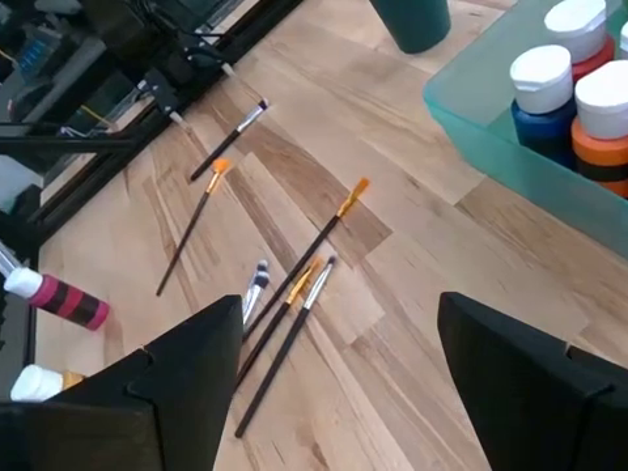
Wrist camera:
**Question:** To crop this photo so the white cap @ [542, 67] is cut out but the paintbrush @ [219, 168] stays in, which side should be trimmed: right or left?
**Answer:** right

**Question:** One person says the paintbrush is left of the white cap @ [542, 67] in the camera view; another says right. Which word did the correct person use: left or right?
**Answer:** left

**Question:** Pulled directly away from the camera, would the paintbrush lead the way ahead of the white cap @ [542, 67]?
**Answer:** yes

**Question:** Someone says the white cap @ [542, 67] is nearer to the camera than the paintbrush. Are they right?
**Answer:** yes

